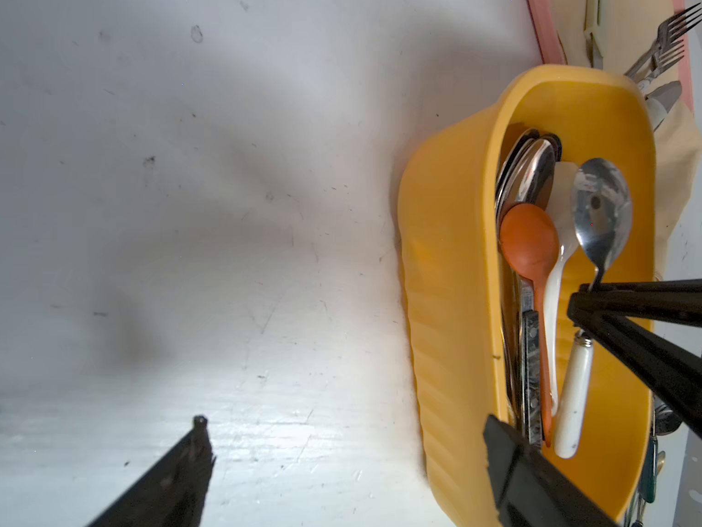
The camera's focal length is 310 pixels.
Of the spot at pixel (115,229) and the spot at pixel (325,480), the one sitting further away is the spot at pixel (325,480).
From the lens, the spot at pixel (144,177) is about 10.9cm away.
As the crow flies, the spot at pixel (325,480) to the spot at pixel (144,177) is 15.4cm.
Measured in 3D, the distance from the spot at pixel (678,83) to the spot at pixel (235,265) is 53.1cm.
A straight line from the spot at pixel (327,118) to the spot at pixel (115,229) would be 9.6cm long.
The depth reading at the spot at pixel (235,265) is 12.8cm.
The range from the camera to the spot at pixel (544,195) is 19.4cm.
